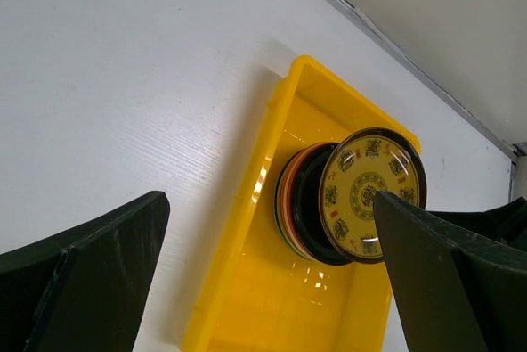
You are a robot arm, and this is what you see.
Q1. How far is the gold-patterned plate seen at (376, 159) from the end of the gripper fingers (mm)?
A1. Approximately 275 millimetres

